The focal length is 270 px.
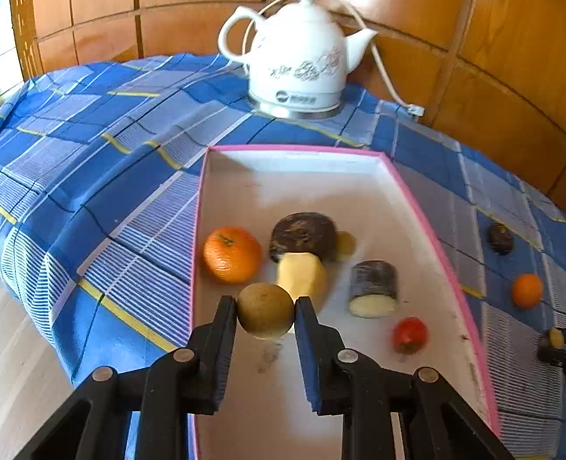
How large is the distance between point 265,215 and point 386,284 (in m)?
0.120

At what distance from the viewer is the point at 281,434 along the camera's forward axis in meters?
0.125

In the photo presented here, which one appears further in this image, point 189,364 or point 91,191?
point 91,191

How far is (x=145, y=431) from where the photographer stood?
0.140 feet

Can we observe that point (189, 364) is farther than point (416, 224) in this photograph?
No

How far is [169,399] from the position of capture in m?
0.055

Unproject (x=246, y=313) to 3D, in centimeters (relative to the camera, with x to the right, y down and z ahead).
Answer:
(-1.5, 3.6, 11.0)

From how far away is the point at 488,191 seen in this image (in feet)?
1.138

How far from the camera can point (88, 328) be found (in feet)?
0.492

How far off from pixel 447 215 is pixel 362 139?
0.500ft

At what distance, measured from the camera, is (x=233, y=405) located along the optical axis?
13.3 cm

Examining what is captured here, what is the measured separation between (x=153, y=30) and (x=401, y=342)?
32.68 inches

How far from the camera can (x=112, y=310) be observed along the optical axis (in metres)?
0.157

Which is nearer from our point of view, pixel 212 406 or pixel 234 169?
pixel 212 406

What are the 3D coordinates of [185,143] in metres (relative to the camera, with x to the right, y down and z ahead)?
(-0.114, -0.102, 0.291)

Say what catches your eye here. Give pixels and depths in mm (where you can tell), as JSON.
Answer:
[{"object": "dark-skinned cut chunk", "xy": [373, 288], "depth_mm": 160}, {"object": "white electric kettle", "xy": [296, 58], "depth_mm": 306}, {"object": "small red fruit", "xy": [409, 334], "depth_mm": 154}, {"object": "small round tan fruit", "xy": [265, 310], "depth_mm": 109}, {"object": "blue checked tablecloth", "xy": [99, 172]}, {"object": "pink-rimmed white tray", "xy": [429, 236], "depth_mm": 208}]

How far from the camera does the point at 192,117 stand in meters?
0.324

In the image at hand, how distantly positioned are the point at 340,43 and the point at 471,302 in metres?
0.360
